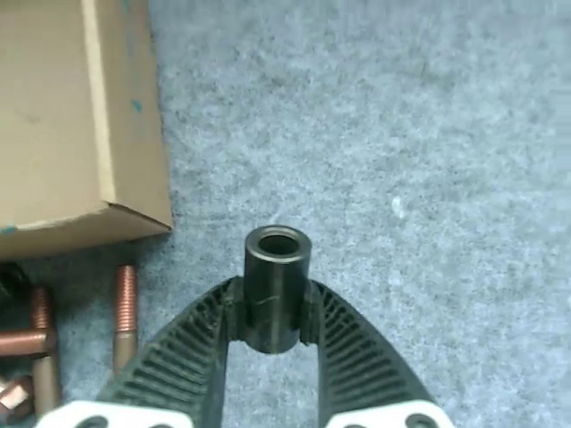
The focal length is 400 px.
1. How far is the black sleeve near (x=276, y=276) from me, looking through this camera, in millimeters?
106 millimeters from the camera.
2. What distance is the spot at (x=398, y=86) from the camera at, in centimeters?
I'd estimate 18.4 centimeters.
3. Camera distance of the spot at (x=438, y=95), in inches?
Estimated at 7.2 inches.
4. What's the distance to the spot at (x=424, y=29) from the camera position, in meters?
Somewhere near 0.188 meters.
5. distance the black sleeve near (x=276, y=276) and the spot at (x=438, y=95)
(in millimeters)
125 millimeters or so.
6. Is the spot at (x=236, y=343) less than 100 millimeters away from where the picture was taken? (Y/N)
N
